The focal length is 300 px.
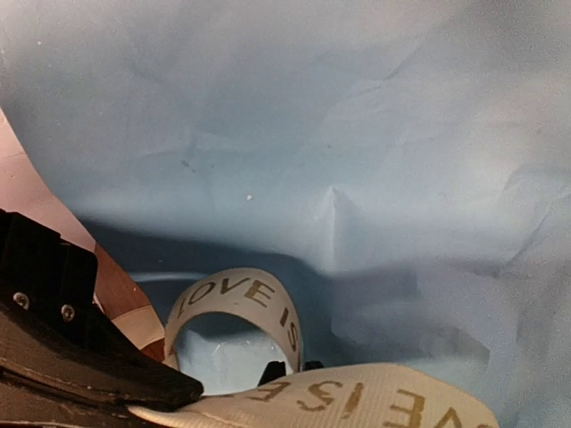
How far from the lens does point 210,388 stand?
0.384ft

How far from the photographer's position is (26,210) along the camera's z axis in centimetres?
39.4

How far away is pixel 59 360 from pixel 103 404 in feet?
0.05

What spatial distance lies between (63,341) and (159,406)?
1.25 inches

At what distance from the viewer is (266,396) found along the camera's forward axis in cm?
6.4

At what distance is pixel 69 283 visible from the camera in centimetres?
10.1

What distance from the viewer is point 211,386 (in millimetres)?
117

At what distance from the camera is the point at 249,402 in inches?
2.29

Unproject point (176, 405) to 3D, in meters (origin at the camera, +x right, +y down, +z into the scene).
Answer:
(-0.025, 0.043, 0.054)

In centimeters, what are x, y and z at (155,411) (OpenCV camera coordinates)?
(-2.9, 4.3, 5.1)

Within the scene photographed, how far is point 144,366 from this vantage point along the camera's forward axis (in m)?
0.07

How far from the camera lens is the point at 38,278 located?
0.298 feet

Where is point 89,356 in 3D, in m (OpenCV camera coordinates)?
(-0.049, 0.035, 0.057)

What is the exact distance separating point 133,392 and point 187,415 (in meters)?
0.01

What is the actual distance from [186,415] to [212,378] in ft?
0.24

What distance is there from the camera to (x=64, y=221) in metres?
0.45
